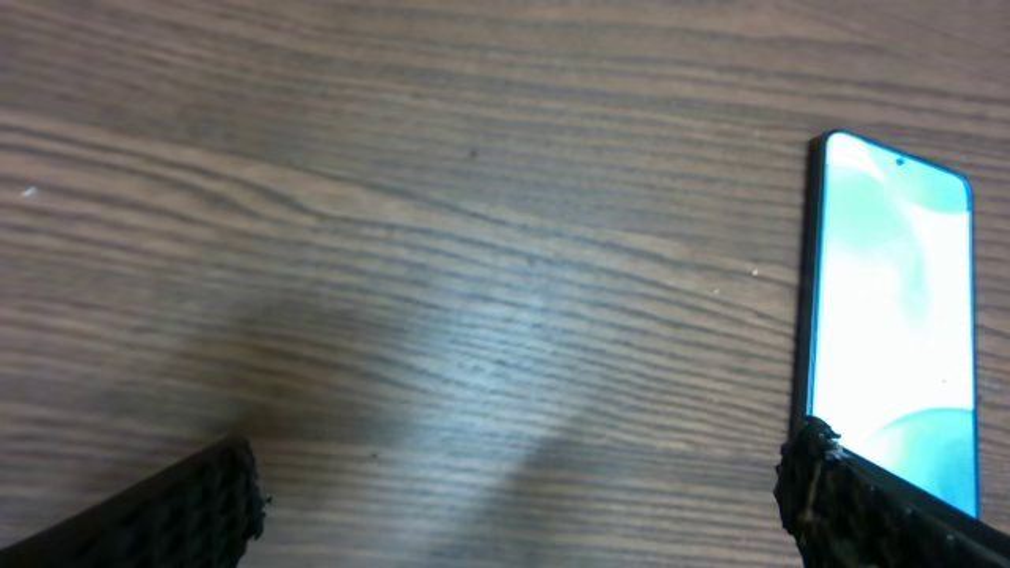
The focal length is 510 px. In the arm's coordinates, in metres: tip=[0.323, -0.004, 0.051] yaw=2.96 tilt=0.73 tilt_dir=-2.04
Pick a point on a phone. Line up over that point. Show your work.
Phone: pixel (886, 338)
Spot straight below the gripper: (451, 444)
Offset right in the picture: about 0.163 m
Offset up in the picture: about 0.037 m
Picture right, in the arm's axes = (cos(yaw), sin(yaw)) = (cos(2.96), sin(2.96)) = (-0.984, 0.181)
Picture up, in the arm's axes = (-sin(yaw), cos(yaw)) = (-0.181, -0.984)
Move = offset right * picture right + offset up * picture up = 0.163 * (-0.984, 0.181) + 0.037 * (-0.181, -0.984) = (-0.167, -0.007) m
Target = tip + move = (0.323, -0.004) + (-0.167, -0.007) = (0.156, -0.011) m
Distance to move = sqrt((-0.167)^2 + (-0.007)^2) = 0.167 m
Already lined up (within 0.02 m)? 0.167 >= 0.02, so no
